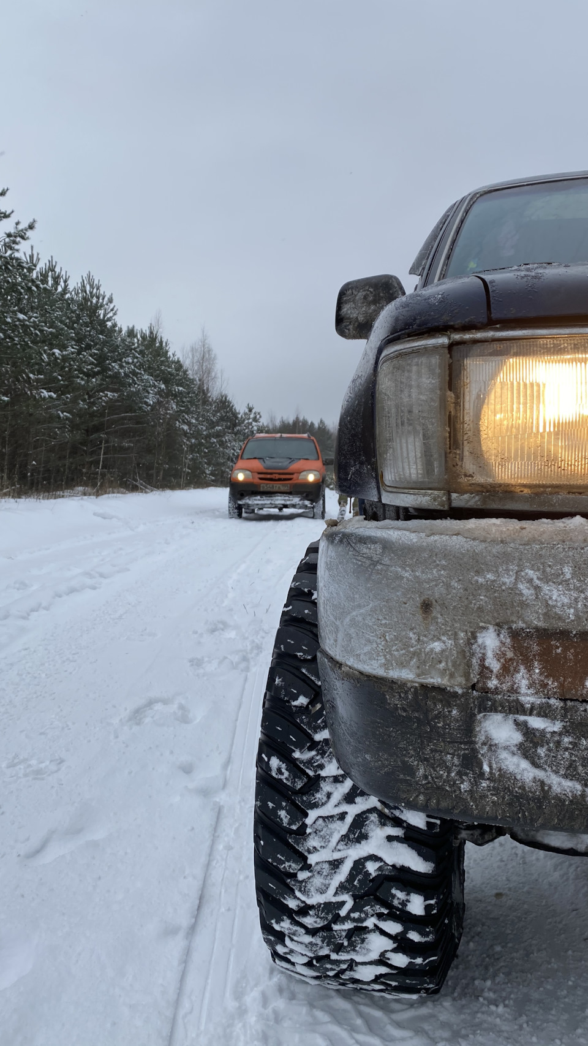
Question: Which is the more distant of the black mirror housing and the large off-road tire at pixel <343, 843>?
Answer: black mirror housing

